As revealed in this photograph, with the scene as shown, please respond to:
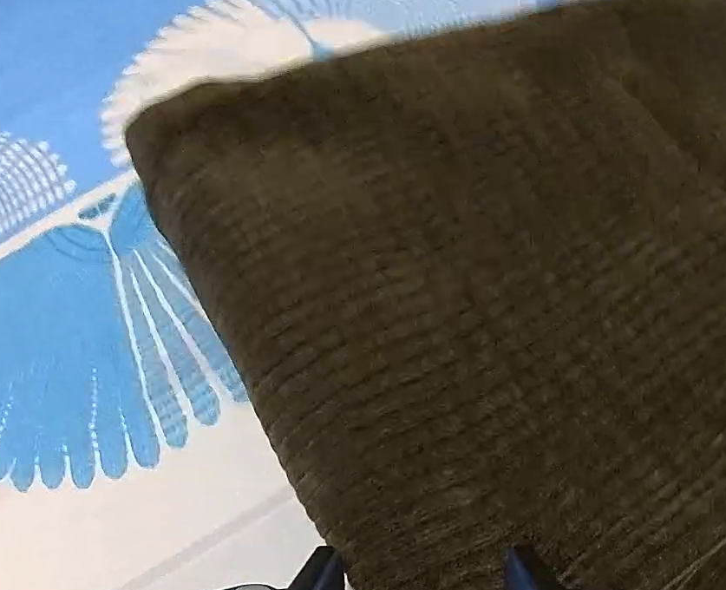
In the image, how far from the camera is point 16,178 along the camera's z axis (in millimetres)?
349

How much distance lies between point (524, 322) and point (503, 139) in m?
0.081

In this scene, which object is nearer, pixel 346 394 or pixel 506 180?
pixel 346 394

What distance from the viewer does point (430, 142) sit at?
243 mm

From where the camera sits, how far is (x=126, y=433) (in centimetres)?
24.6

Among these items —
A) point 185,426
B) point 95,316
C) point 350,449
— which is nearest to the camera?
point 350,449

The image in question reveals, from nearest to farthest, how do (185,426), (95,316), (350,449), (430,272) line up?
(350,449) < (430,272) < (185,426) < (95,316)

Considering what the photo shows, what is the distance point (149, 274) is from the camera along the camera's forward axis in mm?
292

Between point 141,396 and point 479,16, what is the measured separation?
0.306 meters

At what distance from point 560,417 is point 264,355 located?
0.094m

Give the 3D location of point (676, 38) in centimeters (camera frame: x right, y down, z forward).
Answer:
(13.5, -12.2, 25.1)

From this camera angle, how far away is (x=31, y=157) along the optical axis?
0.358 meters

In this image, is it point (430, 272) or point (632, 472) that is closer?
point (632, 472)

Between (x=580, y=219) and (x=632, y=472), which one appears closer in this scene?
(x=632, y=472)

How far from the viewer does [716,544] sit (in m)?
0.151

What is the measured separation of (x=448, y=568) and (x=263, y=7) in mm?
395

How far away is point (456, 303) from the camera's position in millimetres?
207

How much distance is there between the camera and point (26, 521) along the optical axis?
22.8cm

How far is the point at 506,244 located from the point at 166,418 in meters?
0.146

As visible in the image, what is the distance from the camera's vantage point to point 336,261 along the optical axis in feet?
0.719

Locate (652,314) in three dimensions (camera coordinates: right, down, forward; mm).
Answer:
(93, 4, 195)

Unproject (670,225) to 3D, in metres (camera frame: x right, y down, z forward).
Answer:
(0.109, -0.028, 0.214)
